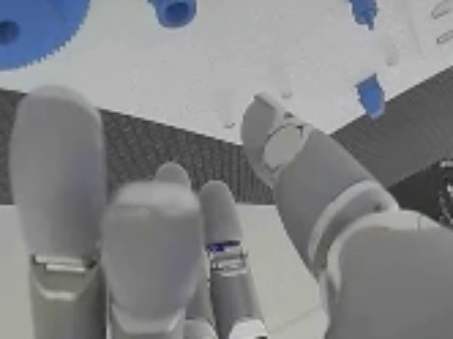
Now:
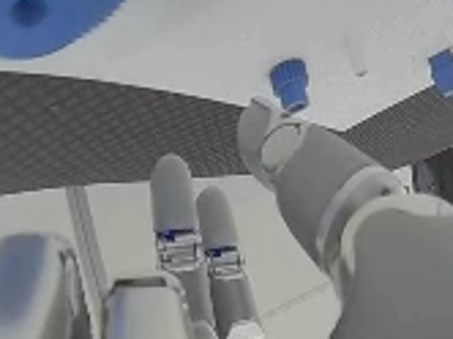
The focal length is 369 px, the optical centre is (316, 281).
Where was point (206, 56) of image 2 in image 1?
[149, 80]
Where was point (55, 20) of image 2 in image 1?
[27, 40]
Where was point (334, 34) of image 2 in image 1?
[260, 61]
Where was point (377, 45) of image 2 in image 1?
[302, 71]
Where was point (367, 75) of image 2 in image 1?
[294, 99]
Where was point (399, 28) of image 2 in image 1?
[319, 55]
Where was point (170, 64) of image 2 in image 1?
[120, 87]
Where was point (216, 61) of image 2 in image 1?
[159, 86]
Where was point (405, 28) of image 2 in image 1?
[325, 55]
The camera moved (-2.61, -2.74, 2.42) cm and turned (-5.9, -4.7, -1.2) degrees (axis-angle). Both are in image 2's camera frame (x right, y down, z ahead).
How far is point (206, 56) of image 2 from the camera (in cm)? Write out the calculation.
Match in image 1: (149, 80)
Lens distortion: too large to triangulate
Depth by eye ≈ 16.9 cm
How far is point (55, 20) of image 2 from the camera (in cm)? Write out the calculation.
Match in image 1: (27, 40)
Lens distortion: too large to triangulate
Depth by eye ≈ 7.5 cm
